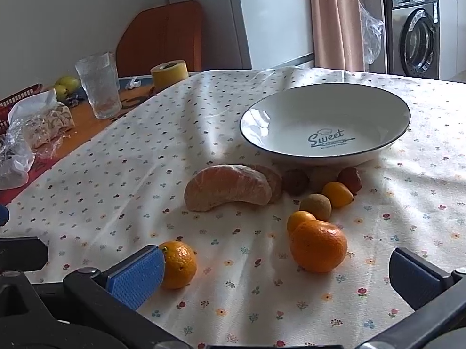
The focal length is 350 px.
Versus the larger mandarin, is the white bowl @ column 265, row 118 closer or farther in camera depth? farther
What depth direction, closer to the camera or farther from it, takes the kumquat to the white bowl @ column 265, row 118? farther
Quick check: is the peeled citrus wedge less than 5 cm wide? yes
Toward which side of the frame must the peeled citrus wedge be moved to get to the larger mandarin? Say left or right. right
Tell me the move, in the camera's own directions (left/right, up/down, forward/back), that brings the kumquat @ column 300, row 220 to where the peeled citrus wedge @ column 228, row 187 is. (Unit: cm) left by 6.6 cm, then up by 2.3 cm, then forward by 5.6 cm
